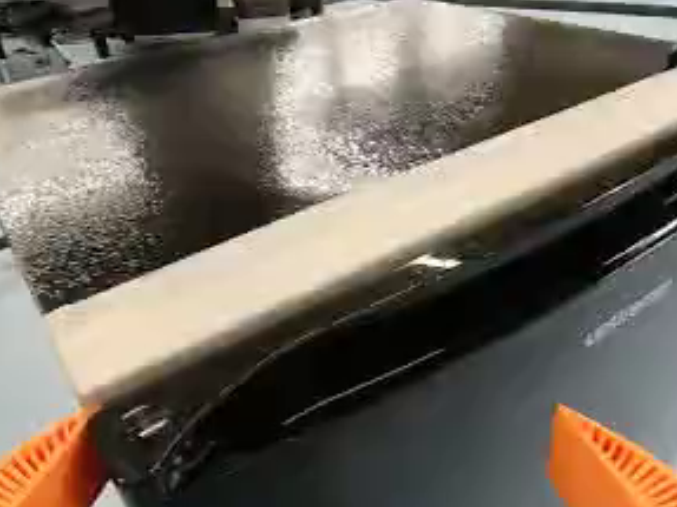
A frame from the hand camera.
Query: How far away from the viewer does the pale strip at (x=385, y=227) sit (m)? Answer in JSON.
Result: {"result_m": 0.228}
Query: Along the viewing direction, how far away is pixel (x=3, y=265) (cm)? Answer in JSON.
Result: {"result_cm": 170.4}
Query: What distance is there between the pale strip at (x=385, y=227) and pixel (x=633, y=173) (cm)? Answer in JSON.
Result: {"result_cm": 13.5}
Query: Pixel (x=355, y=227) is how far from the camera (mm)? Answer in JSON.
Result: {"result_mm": 230}
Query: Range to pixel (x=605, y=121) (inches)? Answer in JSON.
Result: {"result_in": 12.1}
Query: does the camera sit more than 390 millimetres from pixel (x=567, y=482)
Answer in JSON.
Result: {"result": false}
